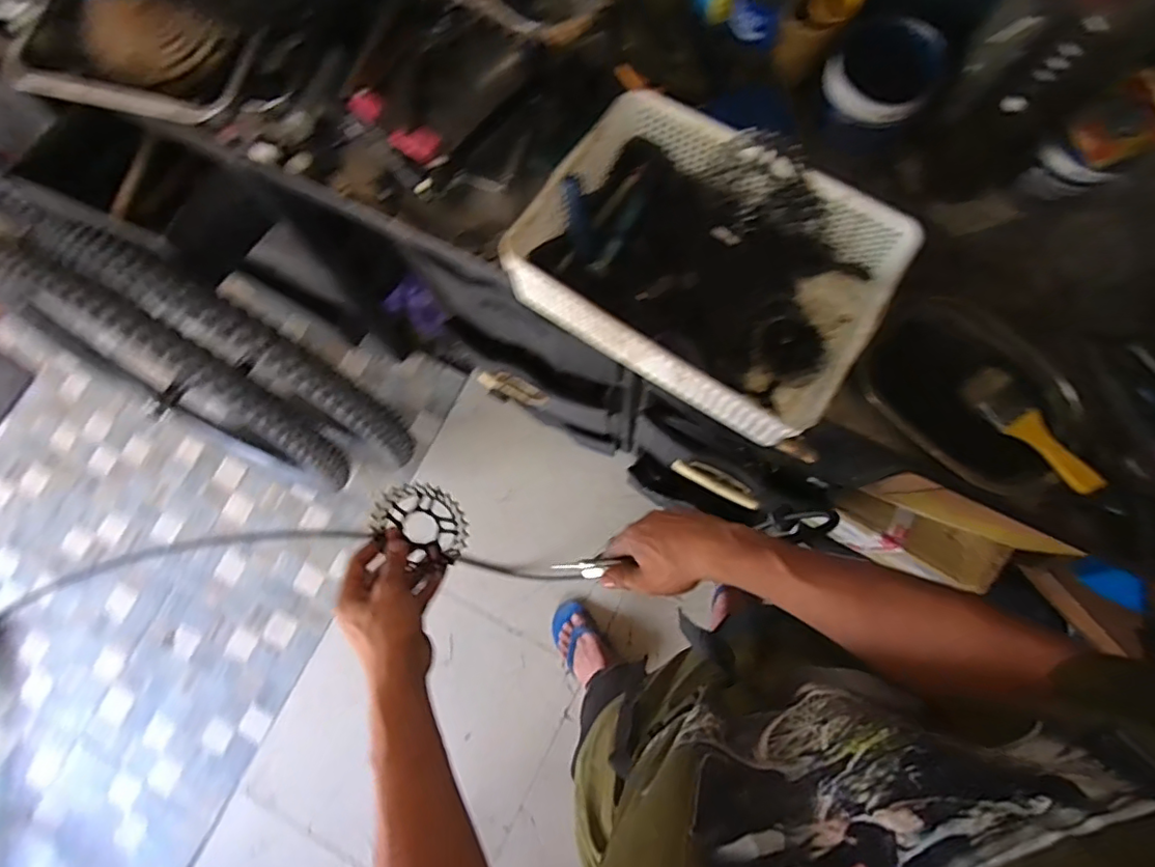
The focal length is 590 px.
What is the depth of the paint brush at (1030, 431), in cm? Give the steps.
Edges: (971, 375), (1104, 487)
Physical size across the line of sight ≈ 16.8 cm
Size in pixels = √((1104 − 971)² + (487 − 375)²) = 174 px
Depth = focal length × physical size / size in pixels = 590 × 16.8 / 174 = 57.0 cm
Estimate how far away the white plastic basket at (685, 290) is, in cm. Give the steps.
Edges: (554, 170), (863, 348)
Physical size across the line of sight ≈ 35.8 cm
Size in pixels = √((863 − 554)² + (348 − 170)²) = 357 px
Depth = focal length × physical size / size in pixels = 590 × 35.8 / 357 = 59.2 cm
